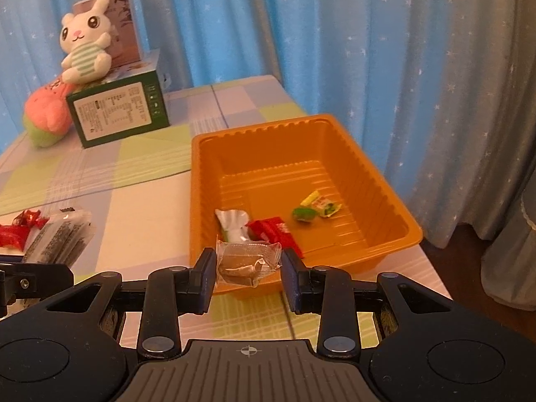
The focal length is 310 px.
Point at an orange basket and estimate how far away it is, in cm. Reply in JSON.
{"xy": [259, 169], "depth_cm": 48.2}
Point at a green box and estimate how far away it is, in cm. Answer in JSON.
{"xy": [119, 106], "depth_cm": 59.2}
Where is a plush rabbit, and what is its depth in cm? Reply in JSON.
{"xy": [84, 33], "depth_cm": 53.0}
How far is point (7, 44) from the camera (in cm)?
83.8
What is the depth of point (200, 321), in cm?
29.2
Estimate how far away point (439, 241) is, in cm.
116.6
